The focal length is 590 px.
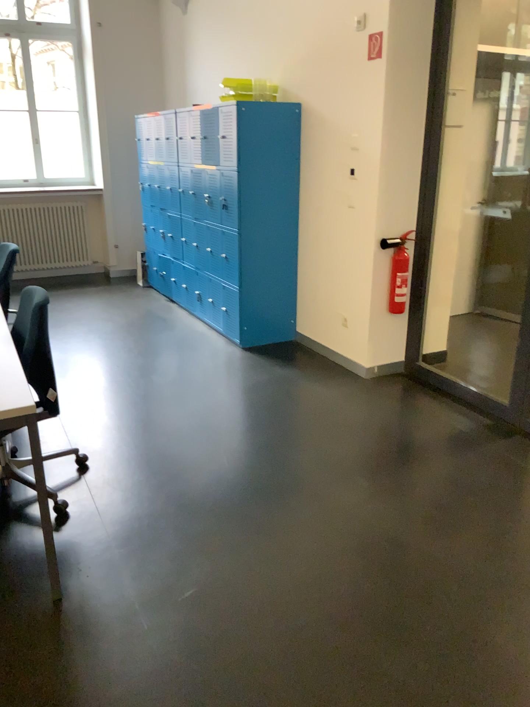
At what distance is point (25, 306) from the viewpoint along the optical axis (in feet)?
8.48

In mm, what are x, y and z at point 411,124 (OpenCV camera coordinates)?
(887, -1332, 3537)

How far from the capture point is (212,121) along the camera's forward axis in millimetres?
4344

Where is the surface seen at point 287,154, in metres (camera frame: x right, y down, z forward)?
(0.17, -1.38, 4.23)

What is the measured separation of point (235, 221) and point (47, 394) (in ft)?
7.87

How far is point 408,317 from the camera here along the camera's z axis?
3.96 m

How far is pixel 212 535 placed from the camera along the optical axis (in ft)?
7.60

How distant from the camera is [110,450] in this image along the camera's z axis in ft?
9.69

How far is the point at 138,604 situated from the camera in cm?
197

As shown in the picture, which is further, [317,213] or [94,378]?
[317,213]

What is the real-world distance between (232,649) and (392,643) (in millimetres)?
495

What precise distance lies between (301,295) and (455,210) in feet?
4.14

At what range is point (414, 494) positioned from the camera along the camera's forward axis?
2.59 metres

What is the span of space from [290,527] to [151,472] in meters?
0.76

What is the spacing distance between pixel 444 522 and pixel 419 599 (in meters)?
0.47

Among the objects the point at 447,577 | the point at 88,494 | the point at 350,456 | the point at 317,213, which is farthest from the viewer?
the point at 317,213

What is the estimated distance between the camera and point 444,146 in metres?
3.73

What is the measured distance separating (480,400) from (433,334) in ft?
2.81

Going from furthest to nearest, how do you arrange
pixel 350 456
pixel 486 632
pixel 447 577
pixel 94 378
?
pixel 94 378 → pixel 350 456 → pixel 447 577 → pixel 486 632

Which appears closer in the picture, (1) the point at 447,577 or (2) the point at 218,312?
(1) the point at 447,577

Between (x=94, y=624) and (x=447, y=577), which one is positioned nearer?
(x=94, y=624)

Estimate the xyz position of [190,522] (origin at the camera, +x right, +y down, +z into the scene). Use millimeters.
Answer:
(-300, 720, 2402)

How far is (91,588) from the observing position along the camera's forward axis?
6.70 ft
